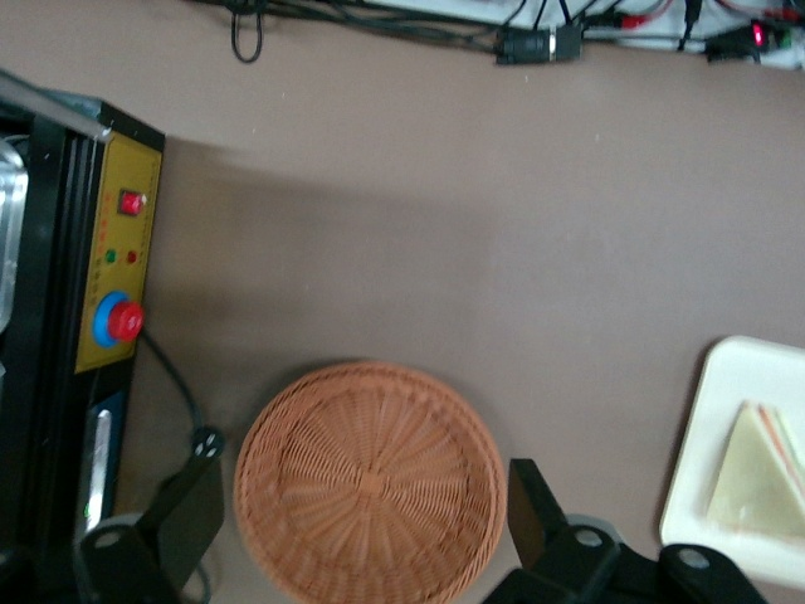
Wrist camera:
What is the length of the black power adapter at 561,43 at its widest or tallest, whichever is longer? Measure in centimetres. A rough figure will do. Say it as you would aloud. Nine centimetres.
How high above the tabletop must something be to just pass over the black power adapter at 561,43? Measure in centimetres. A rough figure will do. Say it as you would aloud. Two centimetres.
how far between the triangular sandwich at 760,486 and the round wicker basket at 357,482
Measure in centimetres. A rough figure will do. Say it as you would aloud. Forty-six centimetres.
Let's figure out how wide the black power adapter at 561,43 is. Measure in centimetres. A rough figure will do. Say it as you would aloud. Three centimetres.
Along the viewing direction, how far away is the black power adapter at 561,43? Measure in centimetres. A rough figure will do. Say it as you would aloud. Fifty-one centimetres.
